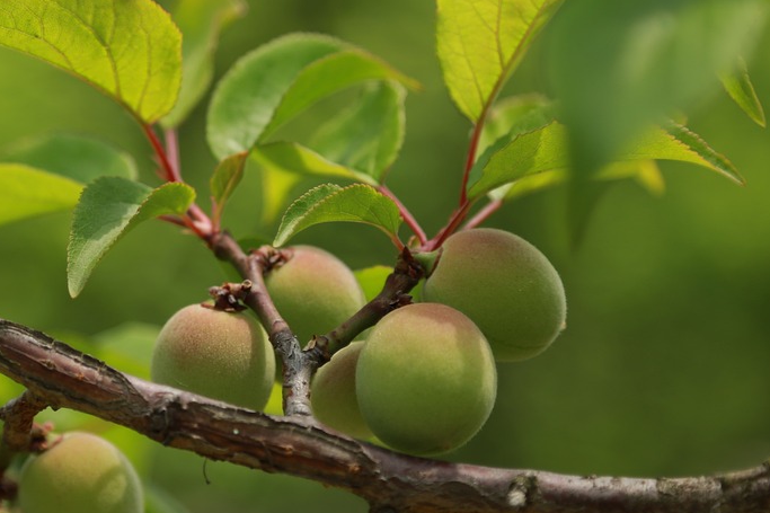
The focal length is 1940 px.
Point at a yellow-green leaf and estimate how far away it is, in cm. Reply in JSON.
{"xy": [88, 36], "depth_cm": 33.3}
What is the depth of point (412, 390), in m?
0.314
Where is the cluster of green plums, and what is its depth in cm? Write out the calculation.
Position in the image: (401, 350)
Edge pixels: (150, 370), (563, 318)
Size in the image = √((563 − 150)² + (370 − 318)²) = 416 px
Physical size ≈ 7.2 cm
Distance from the camera = focal length × physical size / size in the image = 1940 × 7.2 / 416 = 33.6 cm
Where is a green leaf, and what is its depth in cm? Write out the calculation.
Position in the image: (633, 160)
Edge pixels: (485, 166), (718, 152)
Size in the image = √((718 − 485)² + (166 − 152)²) = 233 px
Physical size ≈ 3.9 cm
Distance from the camera = focal length × physical size / size in the image = 1940 × 3.9 / 233 = 32.5 cm
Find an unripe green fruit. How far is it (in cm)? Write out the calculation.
Position in the image: (426, 379)
Edge pixels: (419, 453), (430, 303)
Size in the image = √((430 − 419)² + (453 − 303)²) = 150 px
Physical size ≈ 2.5 cm
Distance from the camera = focal length × physical size / size in the image = 1940 × 2.5 / 150 = 32.3 cm
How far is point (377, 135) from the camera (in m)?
0.388
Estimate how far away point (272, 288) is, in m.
0.357
